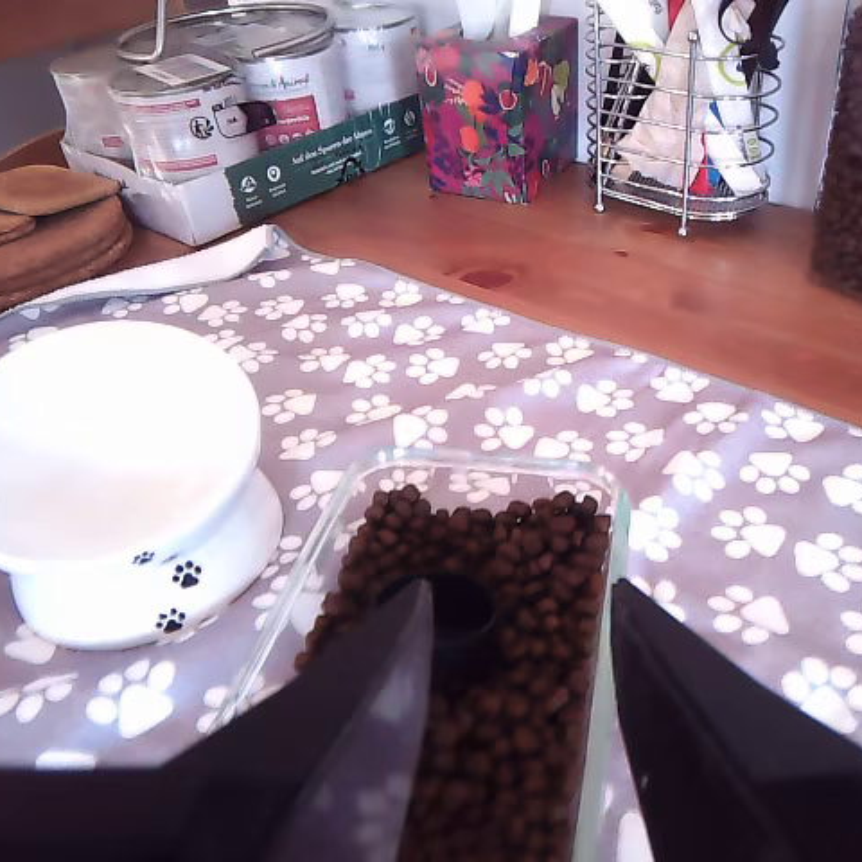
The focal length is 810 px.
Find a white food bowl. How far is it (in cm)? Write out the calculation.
Location: (94, 458)
Opposite edges: (40, 340), (182, 624)
Size in pixels = √((182 - 40)² + (624 - 340)²) = 318 px
Actual size ≈ 14.9 cm
Distance = focal length × actual size / size in pixels = 810 × 14.9 / 318 = 38.0 cm
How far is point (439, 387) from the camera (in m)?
0.490
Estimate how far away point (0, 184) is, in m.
0.670
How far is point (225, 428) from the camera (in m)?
0.382
